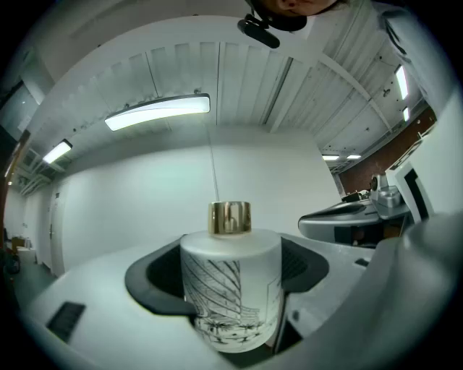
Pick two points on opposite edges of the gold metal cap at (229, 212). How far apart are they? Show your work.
True size ~ 2.8 cm
Opposite edges: (229, 201), (229, 234)
Size in the image = 234 - 201 = 33 px
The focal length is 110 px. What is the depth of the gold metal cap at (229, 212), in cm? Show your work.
Depth = focal length * true size / size in the image = 110 * 2.8 / 33 = 9.3 cm
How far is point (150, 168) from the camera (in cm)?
119.3
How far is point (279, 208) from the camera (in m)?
1.193
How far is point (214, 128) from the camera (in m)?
1.585
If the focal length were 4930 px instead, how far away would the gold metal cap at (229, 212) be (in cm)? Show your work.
Depth = focal length * true size / size in the image = 4930 * 2.8 / 33 = 418.3 cm
